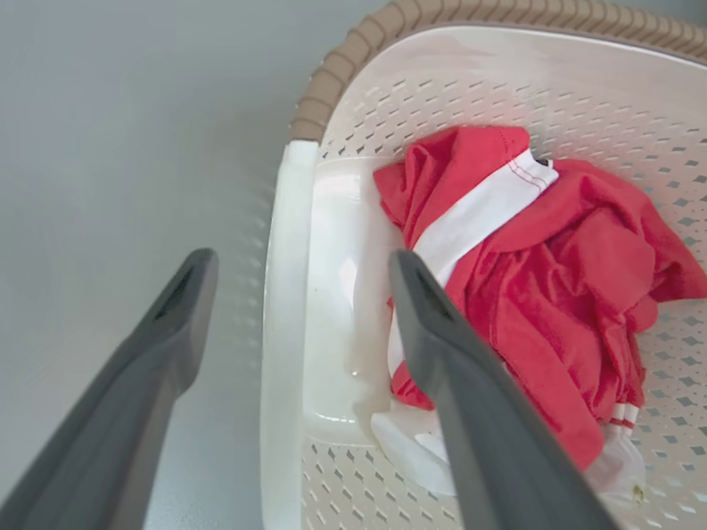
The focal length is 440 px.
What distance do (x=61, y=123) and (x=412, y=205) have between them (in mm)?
213

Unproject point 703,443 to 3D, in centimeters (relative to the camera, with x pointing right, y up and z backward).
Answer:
(17.9, -9.2, -24.9)

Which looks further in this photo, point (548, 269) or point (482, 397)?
point (548, 269)

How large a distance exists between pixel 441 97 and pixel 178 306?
16.4 cm

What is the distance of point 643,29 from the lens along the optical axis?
0.168 meters

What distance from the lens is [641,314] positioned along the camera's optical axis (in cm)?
23.2

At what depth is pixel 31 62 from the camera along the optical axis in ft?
0.755

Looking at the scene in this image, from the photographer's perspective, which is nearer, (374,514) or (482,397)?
(482,397)

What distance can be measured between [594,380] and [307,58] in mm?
237

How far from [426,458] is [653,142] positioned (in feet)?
0.640

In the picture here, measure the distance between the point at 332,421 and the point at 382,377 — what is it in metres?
0.037

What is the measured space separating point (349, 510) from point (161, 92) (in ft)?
0.827

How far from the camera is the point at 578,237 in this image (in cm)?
22.7

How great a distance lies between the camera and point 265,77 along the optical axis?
26.1 cm

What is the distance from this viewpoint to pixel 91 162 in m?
0.241

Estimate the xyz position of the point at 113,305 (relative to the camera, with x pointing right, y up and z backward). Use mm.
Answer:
(-142, -25, -243)

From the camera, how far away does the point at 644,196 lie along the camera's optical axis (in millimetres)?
255

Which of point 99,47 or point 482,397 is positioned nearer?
point 482,397

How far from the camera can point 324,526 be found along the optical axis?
7.80 inches

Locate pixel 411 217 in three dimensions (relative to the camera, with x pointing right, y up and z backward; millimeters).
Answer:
(30, 25, -235)

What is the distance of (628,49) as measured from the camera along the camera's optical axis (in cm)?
17.6
